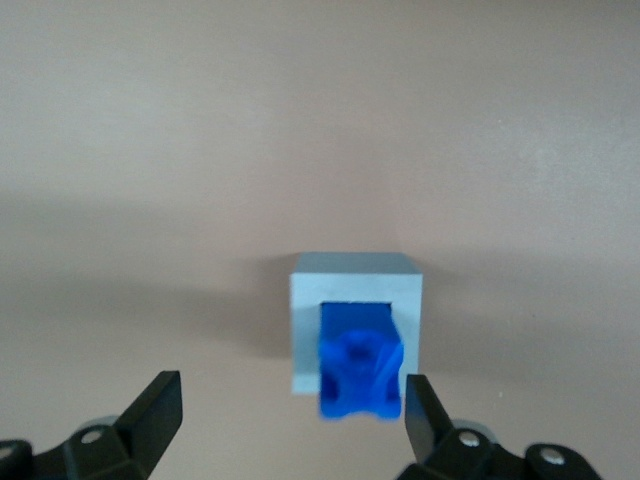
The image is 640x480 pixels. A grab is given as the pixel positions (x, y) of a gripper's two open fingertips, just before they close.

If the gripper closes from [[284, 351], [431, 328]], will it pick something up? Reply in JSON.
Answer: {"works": true}

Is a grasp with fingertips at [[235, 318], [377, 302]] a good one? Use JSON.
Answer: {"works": false, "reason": "slips"}

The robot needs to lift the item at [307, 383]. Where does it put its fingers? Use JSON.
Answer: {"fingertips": [[285, 349], [428, 363]]}

